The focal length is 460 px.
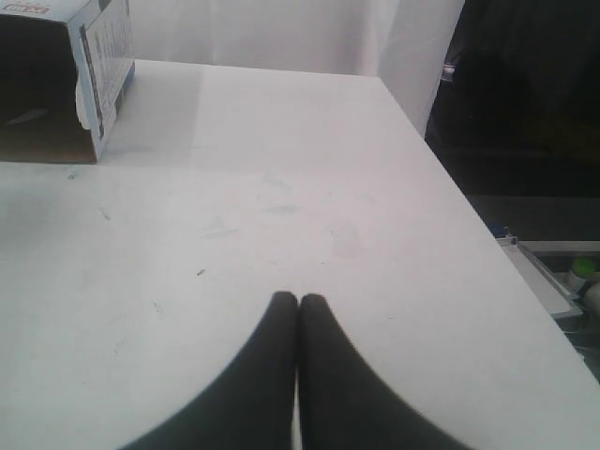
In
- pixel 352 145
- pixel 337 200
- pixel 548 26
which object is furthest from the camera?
pixel 548 26

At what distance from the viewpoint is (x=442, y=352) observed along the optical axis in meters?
0.318

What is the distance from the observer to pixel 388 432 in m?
0.062

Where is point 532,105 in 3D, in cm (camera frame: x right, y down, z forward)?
(102.2, -44.7, 204.3)

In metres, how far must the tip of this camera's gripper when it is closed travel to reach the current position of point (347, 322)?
0.219

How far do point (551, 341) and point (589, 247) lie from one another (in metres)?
1.520

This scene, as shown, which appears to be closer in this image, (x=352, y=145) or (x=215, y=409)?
(x=215, y=409)

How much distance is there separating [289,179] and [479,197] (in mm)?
1743

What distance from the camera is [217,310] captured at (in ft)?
1.074

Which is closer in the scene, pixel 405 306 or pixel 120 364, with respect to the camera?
pixel 120 364

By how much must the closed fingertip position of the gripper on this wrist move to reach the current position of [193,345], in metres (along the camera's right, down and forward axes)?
(-0.068, 0.057, 0.180)

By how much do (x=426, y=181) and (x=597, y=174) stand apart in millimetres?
2218

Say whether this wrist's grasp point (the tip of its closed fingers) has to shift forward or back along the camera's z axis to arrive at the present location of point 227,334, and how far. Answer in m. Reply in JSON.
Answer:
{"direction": "forward", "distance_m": 0.191}

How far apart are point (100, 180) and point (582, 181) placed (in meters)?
2.402

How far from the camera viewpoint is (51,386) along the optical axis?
0.868ft

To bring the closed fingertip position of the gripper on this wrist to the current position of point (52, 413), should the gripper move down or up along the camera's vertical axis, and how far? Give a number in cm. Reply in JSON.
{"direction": "down", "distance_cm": 8.0}

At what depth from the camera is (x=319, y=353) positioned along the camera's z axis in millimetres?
86

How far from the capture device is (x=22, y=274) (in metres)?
0.333

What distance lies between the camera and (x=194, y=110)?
0.619m

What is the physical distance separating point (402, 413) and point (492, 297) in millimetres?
336

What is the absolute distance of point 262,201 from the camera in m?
0.452

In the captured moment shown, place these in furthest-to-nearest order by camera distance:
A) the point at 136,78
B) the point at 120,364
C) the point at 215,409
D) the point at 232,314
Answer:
the point at 136,78
the point at 232,314
the point at 120,364
the point at 215,409

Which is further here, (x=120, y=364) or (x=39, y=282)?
(x=39, y=282)

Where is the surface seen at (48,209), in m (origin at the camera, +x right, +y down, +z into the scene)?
(-0.215, 0.002, 0.400)

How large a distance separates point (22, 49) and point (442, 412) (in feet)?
1.383

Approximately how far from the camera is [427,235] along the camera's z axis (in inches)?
17.15

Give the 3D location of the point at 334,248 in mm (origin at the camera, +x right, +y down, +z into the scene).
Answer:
(31, 36, 402)
